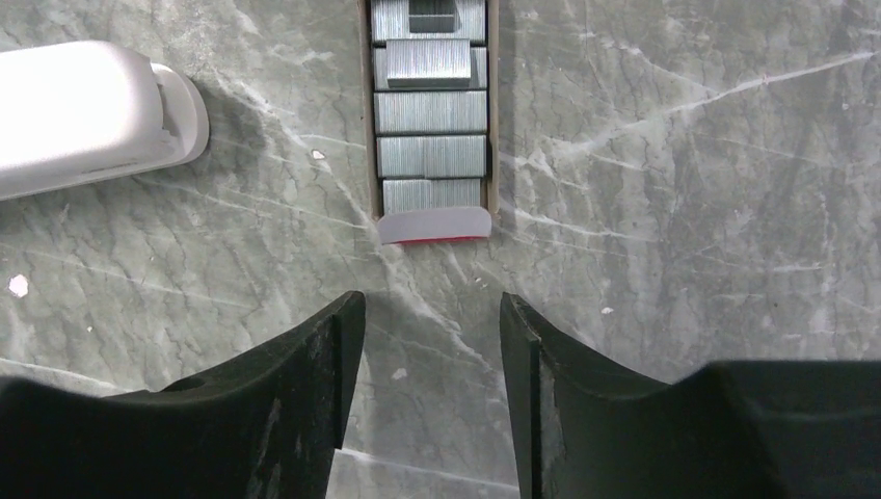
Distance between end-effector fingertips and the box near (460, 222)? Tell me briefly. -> 0.029 metres away.
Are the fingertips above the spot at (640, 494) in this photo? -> Yes.
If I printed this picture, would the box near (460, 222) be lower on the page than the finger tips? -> No.
